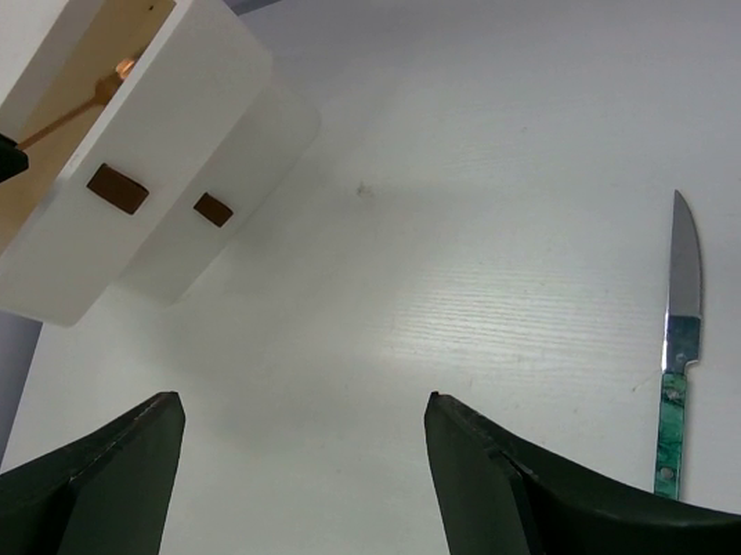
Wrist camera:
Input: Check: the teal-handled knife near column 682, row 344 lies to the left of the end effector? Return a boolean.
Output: False
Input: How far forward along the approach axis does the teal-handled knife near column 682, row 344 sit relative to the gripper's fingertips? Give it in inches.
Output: Roughly 4.9 inches ahead of the tips.
